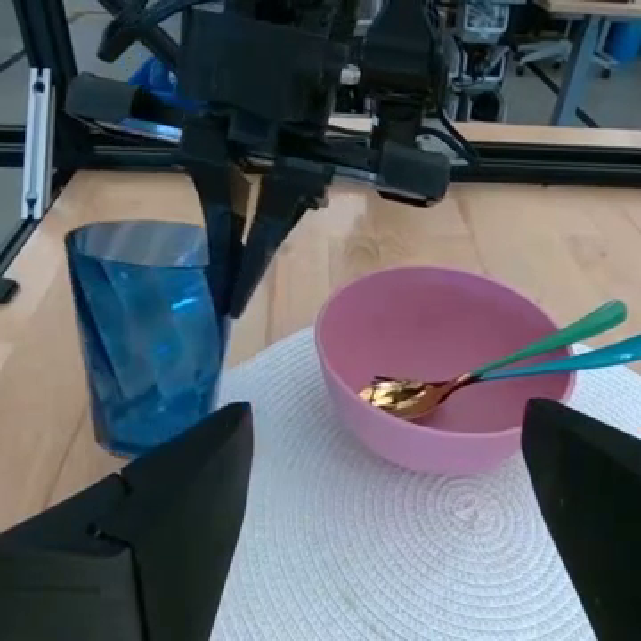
Question: how far is the hand from the faceted blue plastic cup at x=145, y=335 at the finger tips
Report lengths in millimeters.
Answer: 184

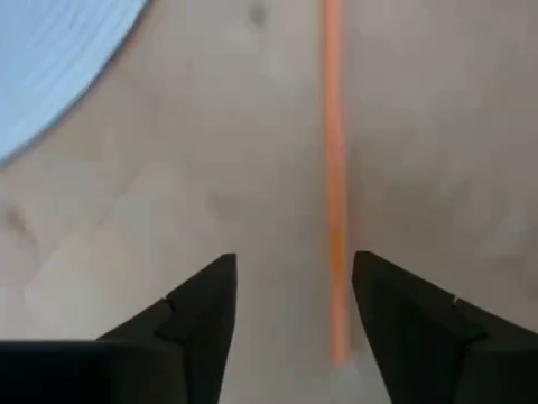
Question: how far is the hand from the thin orange stick at x=332, y=168 at the finger tips
Report lengths in millimeters.
Answer: 34

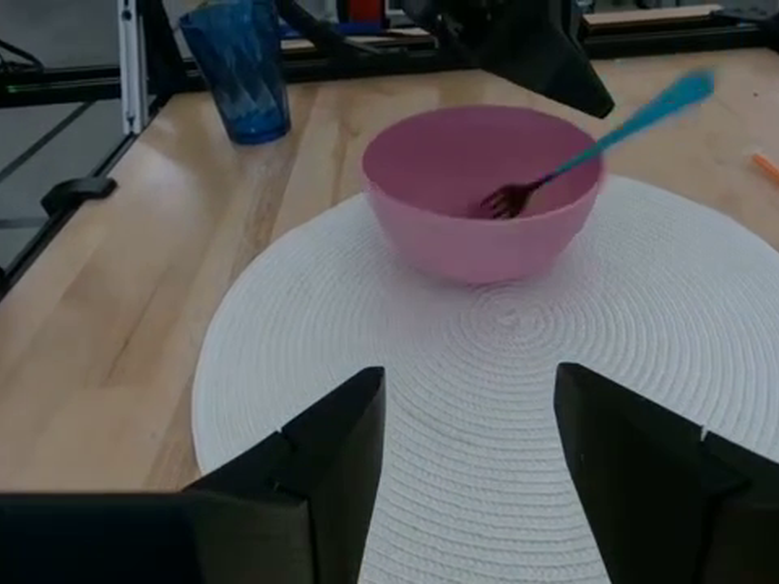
Question: how far is the hand from the teal-handled fork at x=594, y=150 at the finger tips
Report lengths in millimeters.
Answer: 243

